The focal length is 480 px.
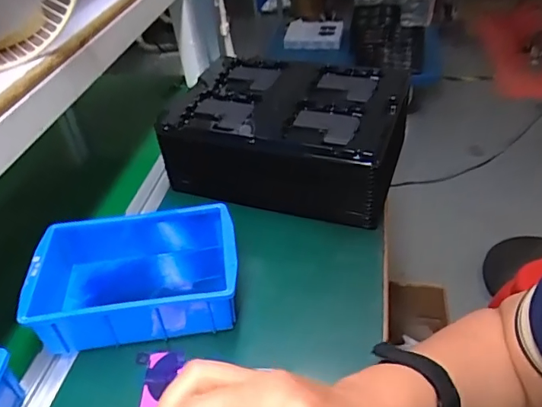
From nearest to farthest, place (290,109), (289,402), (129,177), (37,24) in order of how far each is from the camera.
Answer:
(289,402), (37,24), (290,109), (129,177)

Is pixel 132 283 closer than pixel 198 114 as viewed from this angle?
Yes

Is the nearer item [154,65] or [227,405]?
[227,405]

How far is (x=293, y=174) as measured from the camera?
22.38 inches

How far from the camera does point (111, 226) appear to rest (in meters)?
0.531

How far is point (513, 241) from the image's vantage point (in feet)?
4.723

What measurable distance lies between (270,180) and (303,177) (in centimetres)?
4.6

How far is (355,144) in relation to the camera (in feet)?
1.746

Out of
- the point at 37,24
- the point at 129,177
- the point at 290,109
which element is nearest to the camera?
the point at 37,24

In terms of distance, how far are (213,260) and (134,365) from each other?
0.515ft

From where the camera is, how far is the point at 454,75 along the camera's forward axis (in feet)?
6.881

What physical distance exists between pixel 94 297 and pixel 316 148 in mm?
296

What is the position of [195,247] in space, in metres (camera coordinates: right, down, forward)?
(-0.089, 0.052, 0.564)

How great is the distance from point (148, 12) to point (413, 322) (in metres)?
0.836

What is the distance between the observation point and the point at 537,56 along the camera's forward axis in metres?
2.162

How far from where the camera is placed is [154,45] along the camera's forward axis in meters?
0.866

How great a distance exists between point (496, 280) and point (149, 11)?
123.2 centimetres

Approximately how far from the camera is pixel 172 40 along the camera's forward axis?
2.764ft

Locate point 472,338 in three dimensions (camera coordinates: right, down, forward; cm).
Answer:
(15.5, 10.4, 36.9)

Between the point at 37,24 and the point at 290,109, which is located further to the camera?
the point at 290,109

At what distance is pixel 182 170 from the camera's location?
2.058ft

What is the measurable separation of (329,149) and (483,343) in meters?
0.261

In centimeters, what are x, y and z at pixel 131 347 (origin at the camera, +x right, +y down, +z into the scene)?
(-13.8, 14.2, 47.3)
